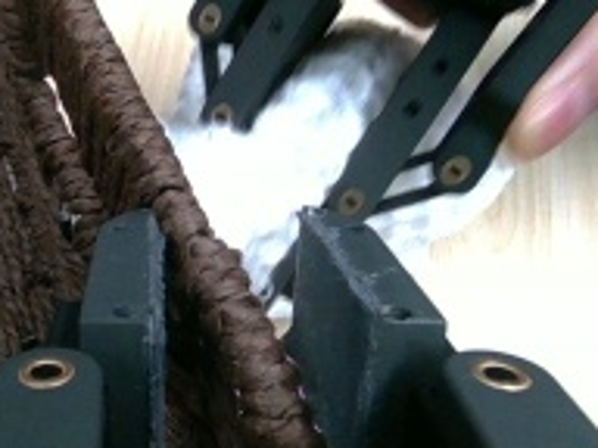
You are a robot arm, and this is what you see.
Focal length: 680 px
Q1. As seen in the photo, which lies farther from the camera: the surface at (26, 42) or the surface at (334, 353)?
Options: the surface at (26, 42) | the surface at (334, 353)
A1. the surface at (26, 42)

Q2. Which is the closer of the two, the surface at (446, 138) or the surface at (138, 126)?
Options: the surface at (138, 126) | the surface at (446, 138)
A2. the surface at (138, 126)

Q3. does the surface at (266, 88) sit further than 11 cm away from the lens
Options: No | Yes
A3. Yes

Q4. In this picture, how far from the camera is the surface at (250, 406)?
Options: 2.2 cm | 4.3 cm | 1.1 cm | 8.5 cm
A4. 8.5 cm

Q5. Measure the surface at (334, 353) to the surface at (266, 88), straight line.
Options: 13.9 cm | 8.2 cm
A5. 8.2 cm

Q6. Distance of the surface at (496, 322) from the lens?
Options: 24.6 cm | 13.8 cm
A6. 24.6 cm

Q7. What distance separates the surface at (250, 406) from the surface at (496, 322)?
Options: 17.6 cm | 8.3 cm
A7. 17.6 cm

